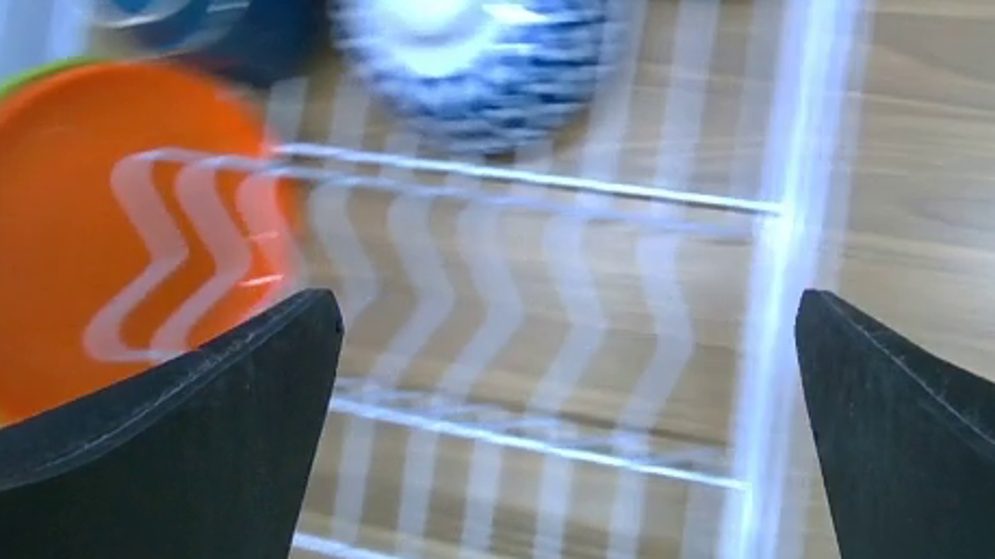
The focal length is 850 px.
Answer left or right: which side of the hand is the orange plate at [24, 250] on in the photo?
left

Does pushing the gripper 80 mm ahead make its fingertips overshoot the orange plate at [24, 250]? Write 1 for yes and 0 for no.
0

